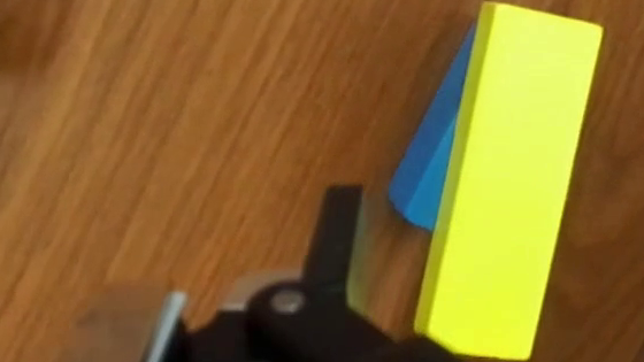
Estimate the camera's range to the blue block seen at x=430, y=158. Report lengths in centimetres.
approximately 21.9 centimetres
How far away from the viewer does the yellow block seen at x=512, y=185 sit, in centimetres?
approximately 19.7 centimetres
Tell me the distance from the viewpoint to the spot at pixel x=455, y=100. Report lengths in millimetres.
approximately 222 millimetres
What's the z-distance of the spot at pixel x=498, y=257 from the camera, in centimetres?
approximately 20.1 centimetres
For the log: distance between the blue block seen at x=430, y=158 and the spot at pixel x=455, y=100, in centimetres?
approximately 1.7 centimetres
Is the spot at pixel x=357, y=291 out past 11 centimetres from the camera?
yep
